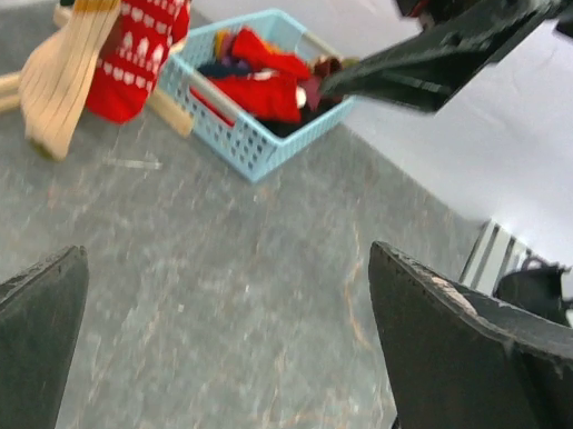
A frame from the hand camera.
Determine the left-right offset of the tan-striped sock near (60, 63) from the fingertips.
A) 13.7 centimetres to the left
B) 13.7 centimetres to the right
A) 13.7 centimetres to the left
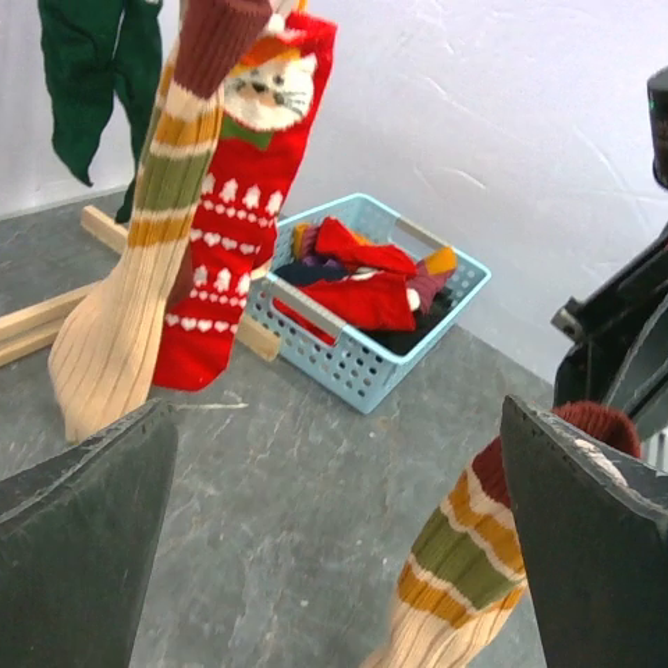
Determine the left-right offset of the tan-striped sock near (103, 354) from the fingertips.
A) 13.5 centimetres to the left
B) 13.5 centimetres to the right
A) 13.5 centimetres to the left
